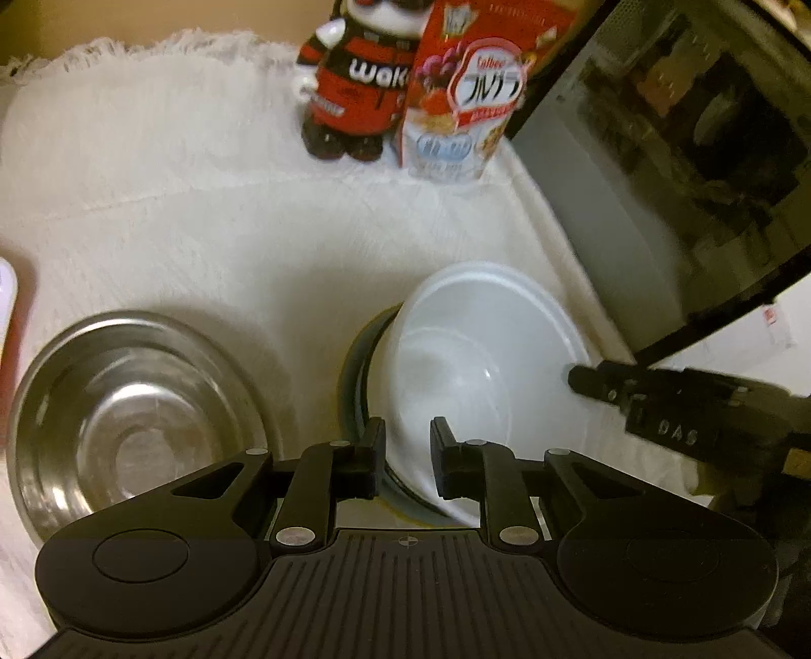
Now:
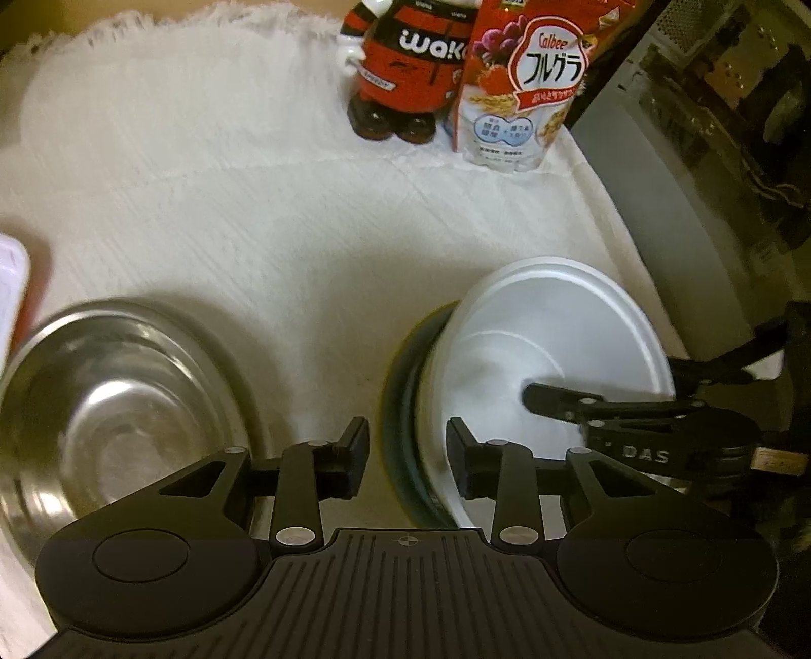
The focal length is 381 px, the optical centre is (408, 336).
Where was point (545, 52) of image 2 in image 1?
[484, 73]
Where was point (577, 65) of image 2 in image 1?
[514, 82]
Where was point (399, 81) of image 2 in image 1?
[349, 106]
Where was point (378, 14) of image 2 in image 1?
[330, 46]
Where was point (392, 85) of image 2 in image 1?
[342, 110]
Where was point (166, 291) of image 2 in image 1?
[143, 303]
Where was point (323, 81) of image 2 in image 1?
[279, 106]
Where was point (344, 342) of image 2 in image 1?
[302, 344]
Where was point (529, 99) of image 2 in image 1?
[468, 117]
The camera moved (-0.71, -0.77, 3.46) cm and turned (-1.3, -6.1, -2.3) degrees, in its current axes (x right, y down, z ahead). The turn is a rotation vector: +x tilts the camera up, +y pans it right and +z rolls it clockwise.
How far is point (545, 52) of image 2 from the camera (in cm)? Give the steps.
Same point in image 1: (484, 73)
Lens distortion: too large to triangulate
Depth: about 26.4 cm
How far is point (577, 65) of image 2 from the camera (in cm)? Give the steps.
Same point in image 1: (514, 82)
Lens distortion: too large to triangulate
Depth: about 29.6 cm
